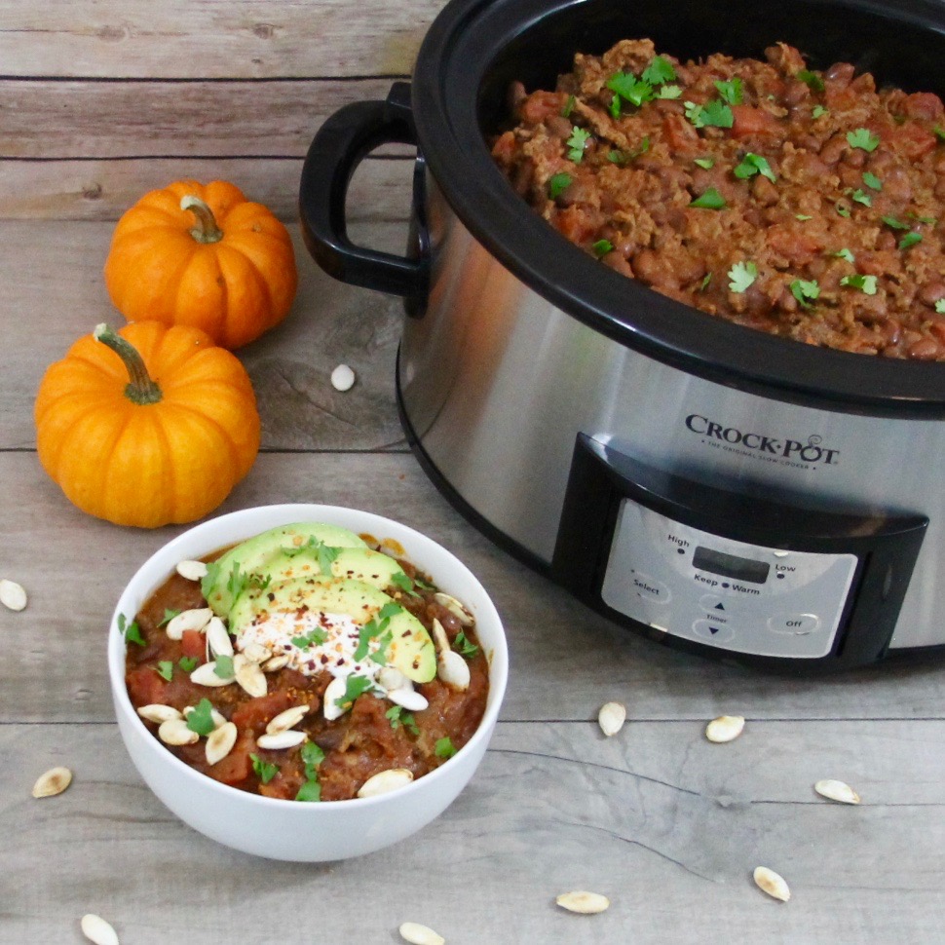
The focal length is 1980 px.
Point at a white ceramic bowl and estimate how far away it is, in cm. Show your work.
Pixel: (281, 814)
Edges: (234, 847), (400, 525)
Size in pixels = √((400 − 234)² + (847 − 525)²) = 362 px
True size ≈ 12.9 cm
Depth = focal length × true size ÷ size in pixels = 1980 × 12.9 ÷ 362 = 70.6 cm
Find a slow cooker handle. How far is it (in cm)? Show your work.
Pixel: (332, 195)
Edges: (354, 103), (358, 284)
Size in pixels = √((358 − 354)² + (284 − 103)²) = 181 px
True size ≈ 7.5 cm
Depth = focal length × true size ÷ size in pixels = 1980 × 7.5 ÷ 181 = 82.0 cm
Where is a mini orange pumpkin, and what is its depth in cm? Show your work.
Pixel: (147, 423)
Edges: (36, 421), (258, 427)
Size in pixels = √((258 − 36)² + (427 − 421)²) = 222 px
True size ≈ 9.4 cm
Depth = focal length × true size ÷ size in pixels = 1980 × 9.4 ÷ 222 = 83.8 cm
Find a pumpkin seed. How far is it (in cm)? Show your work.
Pixel: (583, 902)
Edges: (554, 900), (609, 904)
Size in pixels = √((609 − 554)² + (904 − 900)²) = 55 px
True size ≈ 2.0 cm
Depth = focal length × true size ÷ size in pixels = 1980 × 2.0 ÷ 55 = 72.0 cm
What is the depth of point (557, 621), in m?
0.836
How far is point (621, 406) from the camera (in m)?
0.737
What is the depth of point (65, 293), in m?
0.958
